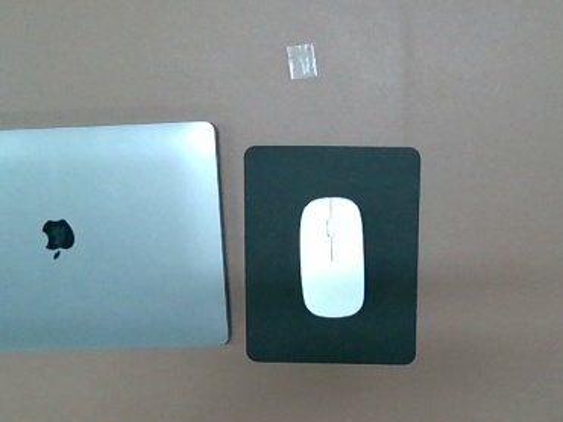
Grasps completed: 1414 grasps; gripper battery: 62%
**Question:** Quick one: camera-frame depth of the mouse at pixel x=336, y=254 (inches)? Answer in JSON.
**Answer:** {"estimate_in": 20.7}

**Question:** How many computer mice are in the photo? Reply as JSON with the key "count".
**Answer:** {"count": 1}

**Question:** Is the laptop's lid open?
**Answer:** No, it is closed.

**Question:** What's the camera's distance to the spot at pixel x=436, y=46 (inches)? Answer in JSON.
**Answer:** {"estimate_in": 20.5}

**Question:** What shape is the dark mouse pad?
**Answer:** Rectangle with rounded corners

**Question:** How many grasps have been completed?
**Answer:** 1414 grasps have been completed.

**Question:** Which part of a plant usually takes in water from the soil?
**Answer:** The roots usually take in water from the soil.

